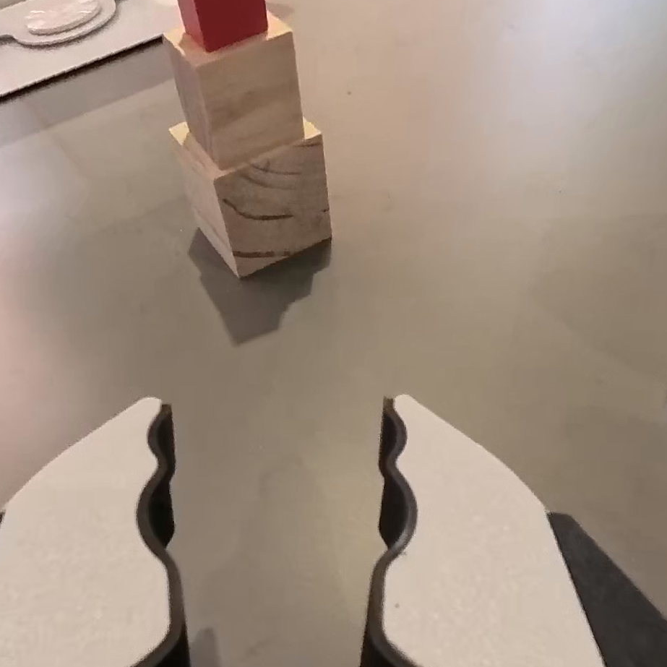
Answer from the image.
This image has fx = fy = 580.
Estimate the true distance between the spot at (398, 577) and the grey worktop @ (566, 128).
12.3 inches
Give me the range from the camera to the grey worktop @ (566, 128).
13.3 inches
The spot at (155, 494) closer than 8.5 inches to the lens?
yes
